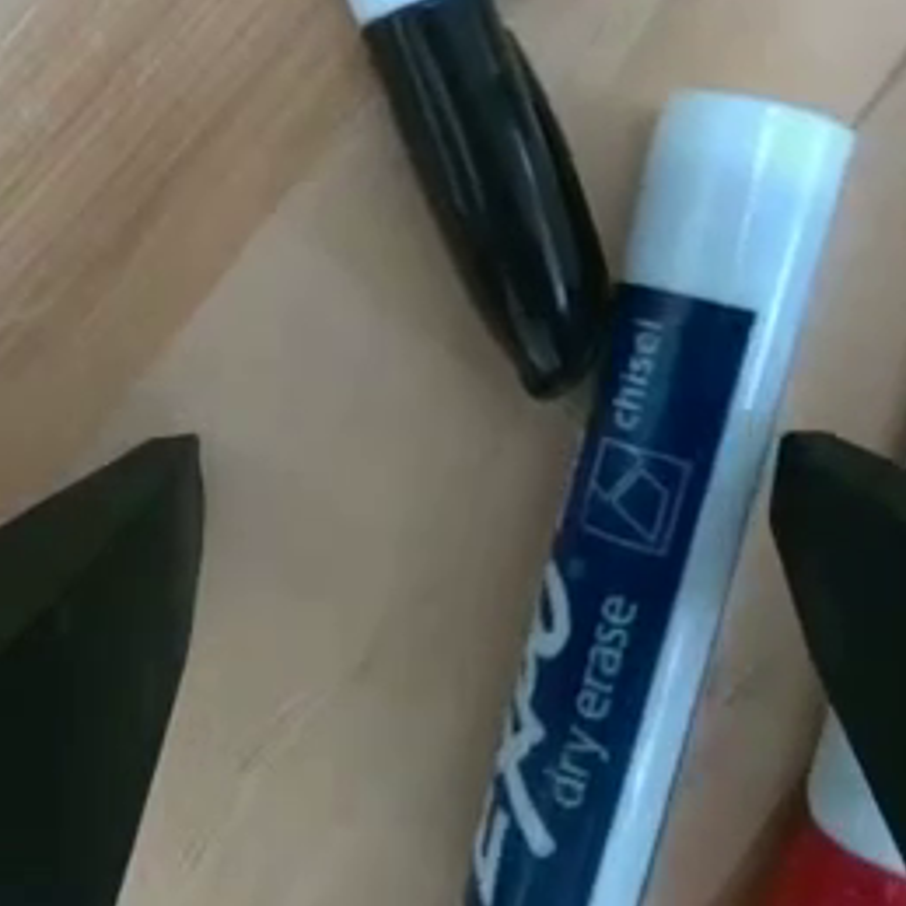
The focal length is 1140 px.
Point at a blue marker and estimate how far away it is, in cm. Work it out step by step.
Position in the image: (631, 526)
Endpoints: (567, 491), (743, 537)
Size in pixels = √((743 - 567)² + (537 - 491)²) = 182 px
Actual size ≈ 1.6 cm
Depth = focal length × actual size / size in pixels = 1140 × 1.6 / 182 = 10.0 cm
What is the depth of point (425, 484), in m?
0.110
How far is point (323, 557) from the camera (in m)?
0.108
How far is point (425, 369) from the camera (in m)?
0.108
